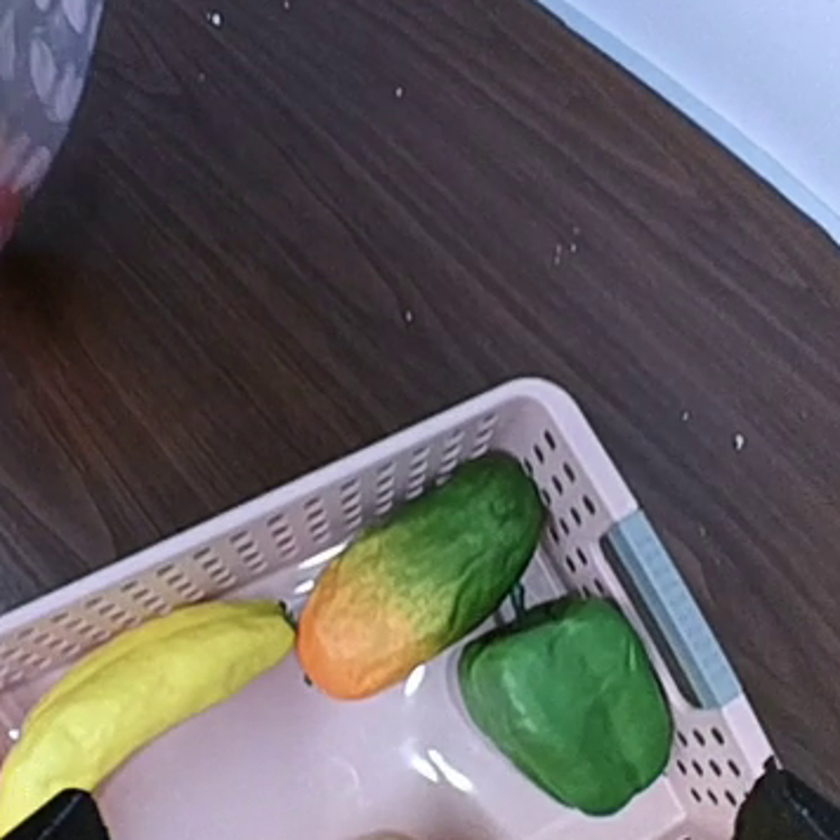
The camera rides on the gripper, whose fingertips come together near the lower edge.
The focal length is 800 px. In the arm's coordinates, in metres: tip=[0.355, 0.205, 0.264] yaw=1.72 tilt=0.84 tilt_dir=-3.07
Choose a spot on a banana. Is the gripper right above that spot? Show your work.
Banana: pixel (142, 697)
Where the gripper would land: (372, 772)
Offset right in the picture ≈ -0.083 m
Offset up in the picture ≈ 0.026 m
Picture right, in the arm's axes = (cos(yaw), sin(yaw)) = (cos(1.72), sin(1.72)) = (-0.149, 0.989)
Picture up, in the arm's axes = (-sin(yaw), cos(yaw)) = (-0.989, -0.149)
Move = offset right * picture right + offset up * picture up = -0.083 * (-0.149, 0.989) + 0.026 * (-0.989, -0.149) = (-0.013, -0.086) m
New position = tip + move = (0.355, 0.205) + (-0.013, -0.086) = (0.342, 0.119) m
Length of the move = sqrt((-0.013)^2 + (-0.086)^2) = 0.087 m
Lined up (within 0.02 m)? 0.087 >= 0.02, so no
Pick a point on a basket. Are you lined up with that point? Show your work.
Basket: pixel (352, 473)
Where the gripper would land: (372, 772)
Offset right in the picture ≈ -0.009 m
Offset up in the picture ≈ 0.107 m
Picture right, in the arm's axes = (cos(yaw), sin(yaw)) = (cos(1.72), sin(1.72)) = (-0.149, 0.989)
Picture up, in the arm's axes = (-sin(yaw), cos(yaw)) = (-0.989, -0.149)
Move = offset right * picture right + offset up * picture up = -0.009 * (-0.149, 0.989) + 0.107 * (-0.989, -0.149) = (-0.104, -0.025) m
New position = tip + move = (0.355, 0.205) + (-0.104, -0.025) = (0.251, 0.180) m
Length of the move = sqrt((-0.104)^2 + (-0.025)^2) = 0.107 m
Lined up (within 0.02 m)? 0.107 >= 0.02, so no
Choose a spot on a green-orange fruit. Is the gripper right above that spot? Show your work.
Green-orange fruit: pixel (416, 576)
Where the gripper would land: (372, 772)
Offset right in the picture ≈ 0.015 m
Offset up in the picture ≈ 0.075 m
Picture right, in the arm's axes = (cos(yaw), sin(yaw)) = (cos(1.72), sin(1.72)) = (-0.149, 0.989)
Picture up, in the arm's axes = (-sin(yaw), cos(yaw)) = (-0.989, -0.149)
Move = offset right * picture right + offset up * picture up = 0.015 * (-0.149, 0.989) + 0.075 * (-0.989, -0.149) = (-0.076, 0.004) m
New position = tip + move = (0.355, 0.205) + (-0.076, 0.004) = (0.279, 0.209) m
Length of the move = sqrt((-0.076)^2 + 0.004^2) = 0.076 m
Lined up (within 0.02 m)? 0.076 >= 0.02, so no
